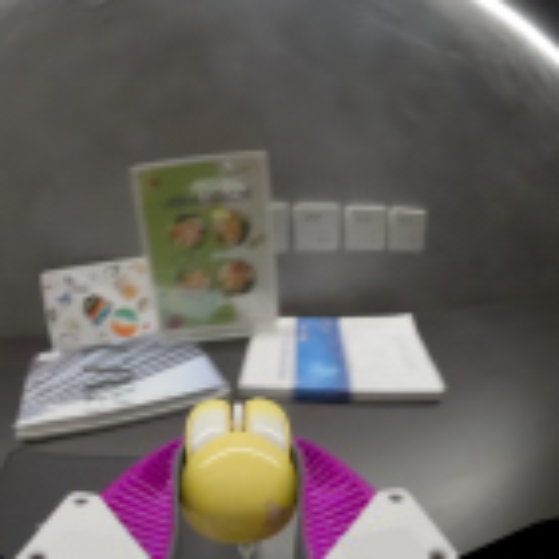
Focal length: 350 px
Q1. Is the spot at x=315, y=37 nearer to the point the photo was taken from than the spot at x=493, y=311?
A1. yes

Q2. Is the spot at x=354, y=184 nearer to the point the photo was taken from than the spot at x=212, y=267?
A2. no

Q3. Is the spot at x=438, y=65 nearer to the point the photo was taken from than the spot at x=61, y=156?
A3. no

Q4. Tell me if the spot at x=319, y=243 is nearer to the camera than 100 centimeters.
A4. yes

